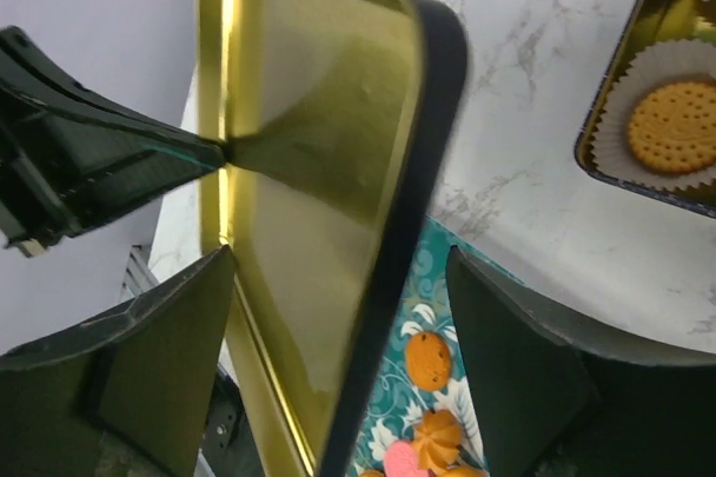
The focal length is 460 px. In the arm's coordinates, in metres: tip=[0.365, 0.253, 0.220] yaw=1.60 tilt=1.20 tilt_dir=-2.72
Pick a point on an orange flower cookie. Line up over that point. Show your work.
Orange flower cookie: pixel (438, 435)
Spot straight below the gripper: (352, 260)
Error right in the image ≈ -0.090 m (measured parallel to the ground, though from here the point appears right of the landing spot)
Error up in the image ≈ -0.117 m
Image right, in the arm's axes = (cos(yaw), sin(yaw)) = (cos(1.60), sin(1.60)) = (-0.029, 1.000)
Image up, in the arm's axes = (-sin(yaw), cos(yaw)) = (-1.000, -0.029)
Move = error right × image right + error up × image up = -0.090 × (-0.029, 1.000) + (-0.117) × (-1.000, -0.029) = (0.120, -0.087) m
Goal = tip + move = (0.365, 0.253) + (0.120, -0.087) = (0.485, 0.166) m
Length of the move = √(0.120² + (-0.087)²) = 0.148 m
Lined up before the move (within 0.02 m)? 0.148 ≥ 0.02, so no
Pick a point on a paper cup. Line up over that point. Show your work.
Paper cup: pixel (669, 61)
Spot straight below the gripper: (352, 260)
Error right in the image ≈ 0.072 m
Error up in the image ≈ 0.105 m
Image right, in the arm's axes = (cos(yaw), sin(yaw)) = (cos(1.60), sin(1.60)) = (-0.029, 1.000)
Image up, in the arm's axes = (-sin(yaw), cos(yaw)) = (-1.000, -0.029)
Move = error right × image right + error up × image up = 0.072 × (-0.029, 1.000) + 0.105 × (-1.000, -0.029) = (-0.107, 0.069) m
Goal = tip + move = (0.365, 0.253) + (-0.107, 0.069) = (0.258, 0.322) m
Length of the move = √((-0.107)² + 0.069²) = 0.127 m
Lined up before the move (within 0.02 m)? 0.127 ≥ 0.02, so no
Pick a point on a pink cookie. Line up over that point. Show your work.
Pink cookie: pixel (399, 462)
Spot straight below the gripper: (352, 260)
Error right in the image ≈ -0.134 m (measured parallel to the ground, though from here the point appears right of the landing spot)
Error up in the image ≈ -0.150 m
Image right, in the arm's axes = (cos(yaw), sin(yaw)) = (cos(1.60), sin(1.60)) = (-0.029, 1.000)
Image up, in the arm's axes = (-sin(yaw), cos(yaw)) = (-1.000, -0.029)
Move = error right × image right + error up × image up = -0.134 × (-0.029, 1.000) + (-0.150) × (-1.000, -0.029) = (0.154, -0.130) m
Goal = tip + move = (0.365, 0.253) + (0.154, -0.130) = (0.519, 0.123) m
Length of the move = √(0.154² + (-0.130)²) = 0.202 m
Lined up before the move (within 0.02 m)? 0.202 ≥ 0.02, so no
